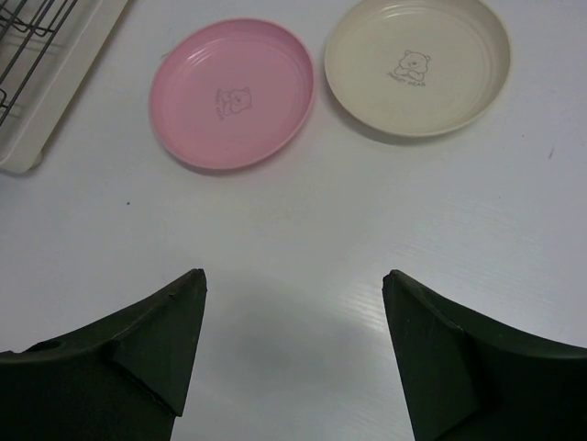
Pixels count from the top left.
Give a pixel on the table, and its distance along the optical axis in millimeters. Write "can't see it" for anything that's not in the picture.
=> (x=514, y=211), 354 mm
